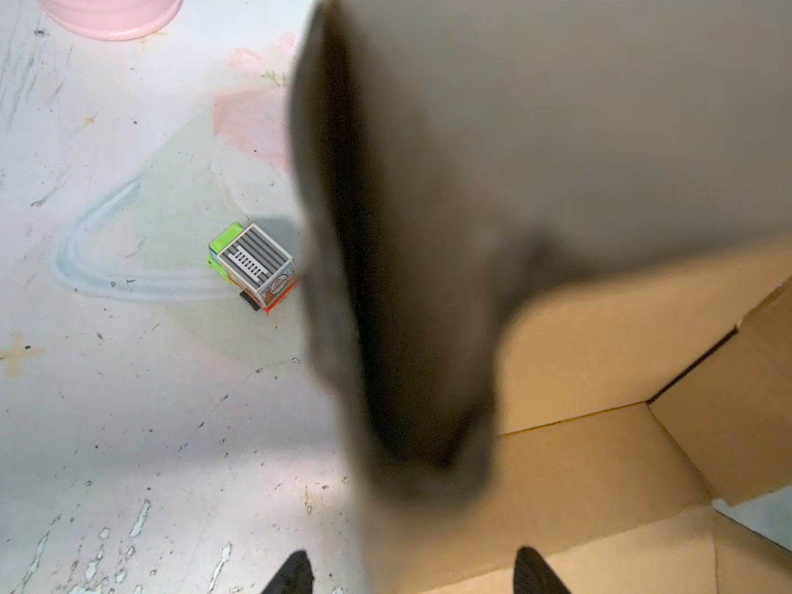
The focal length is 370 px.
Question: In the picture from the camera on the wrist, what's the up/down difference between the small green block at x=251, y=264 and the gripper's direction line?
[A] up: 38 mm
[B] down: 38 mm
Answer: A

Question: i need the depth for the small green block at x=251, y=264
[A] 109 mm
[B] 194 mm
[C] 346 mm
Answer: B

Question: How far left or right should I steer the arm to line up with the small green block at x=251, y=264?
[A] right: 81 mm
[B] left: 81 mm
Answer: B

